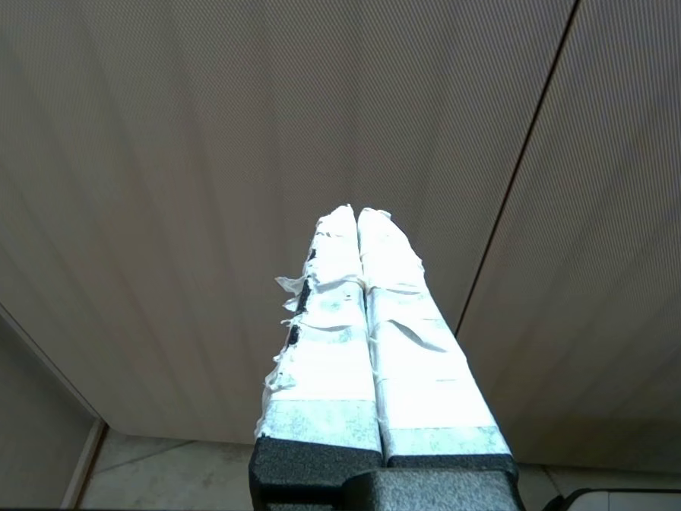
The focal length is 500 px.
farther from camera: the spot at (532, 7) than the spot at (473, 268)? Answer yes or no.
no
I'm checking: the spot at (216, 87) further than 5.1 in from the camera? Answer yes or no.
yes
How far into the scene is the spot at (486, 128), counting from the camera (inches)? Just the number.
10.9
Check whether the distance from the camera to the spot at (125, 208) is below 7 in. Answer yes or no.
no
